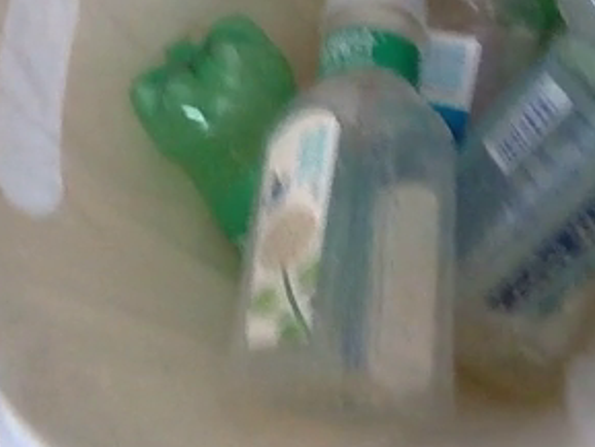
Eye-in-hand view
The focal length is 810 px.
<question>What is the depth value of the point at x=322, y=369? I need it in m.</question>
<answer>Around 0.240 metres.</answer>
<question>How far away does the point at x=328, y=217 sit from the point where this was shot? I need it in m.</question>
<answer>Around 0.250 metres.</answer>
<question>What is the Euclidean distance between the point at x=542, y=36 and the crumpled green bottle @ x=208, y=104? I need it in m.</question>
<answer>Around 0.138 metres.</answer>
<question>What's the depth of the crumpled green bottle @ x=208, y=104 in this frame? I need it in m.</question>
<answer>Around 0.298 metres.</answer>
